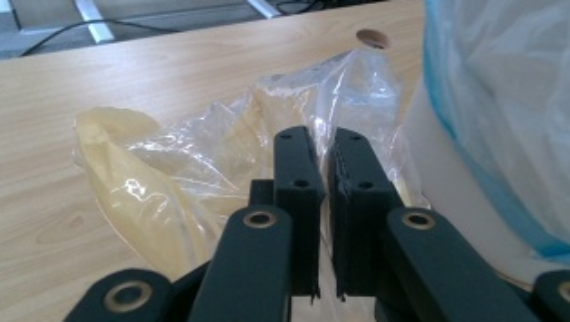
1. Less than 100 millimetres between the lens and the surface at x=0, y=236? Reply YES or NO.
NO
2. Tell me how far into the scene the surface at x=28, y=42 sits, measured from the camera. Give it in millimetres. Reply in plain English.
Estimated at 1408 millimetres.
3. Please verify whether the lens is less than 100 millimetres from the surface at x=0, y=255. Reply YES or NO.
NO
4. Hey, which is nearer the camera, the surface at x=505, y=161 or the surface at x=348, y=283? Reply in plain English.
Looks like the surface at x=348, y=283.
